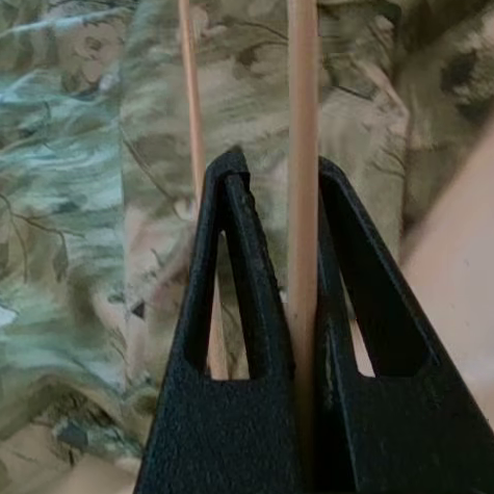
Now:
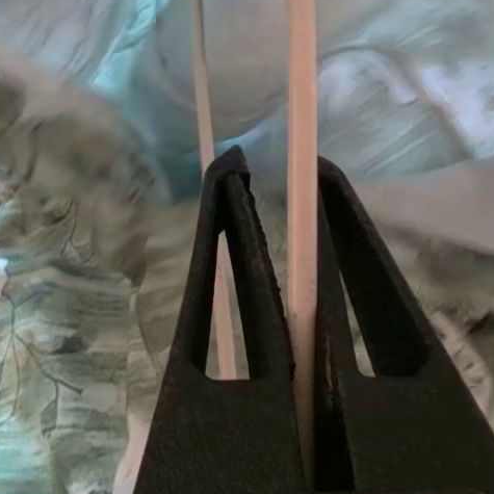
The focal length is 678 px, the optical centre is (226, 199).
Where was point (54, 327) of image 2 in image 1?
[47, 198]
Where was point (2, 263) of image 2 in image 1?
out of view
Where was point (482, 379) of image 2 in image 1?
[393, 113]
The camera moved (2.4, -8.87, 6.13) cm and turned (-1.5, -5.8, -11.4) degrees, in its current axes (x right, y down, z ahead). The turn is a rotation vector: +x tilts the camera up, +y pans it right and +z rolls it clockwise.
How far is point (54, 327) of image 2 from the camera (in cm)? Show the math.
Same point in image 1: (47, 198)
Lens distortion: small
With the camera's turn undone = (47, 198) rotated by (1.5, 5.8, 11.4) degrees = (124, 153)
Shift in y = 153 − 327 = -174 px
Pixels from centre = 153 − 199 = -46 px
Depth = (focal length × move down − pixels from centre × move ahead) / shift = (678 × (-8.87) − (-46) × 6.13) / (-174) = (-6013.86 − (-281.98)) / (-174) = -5731.88 / (-174) = 32.9 cm
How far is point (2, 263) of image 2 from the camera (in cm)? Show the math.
Same point in image 1: out of view, so can't triangulate
Depth ≈ 36.7 cm
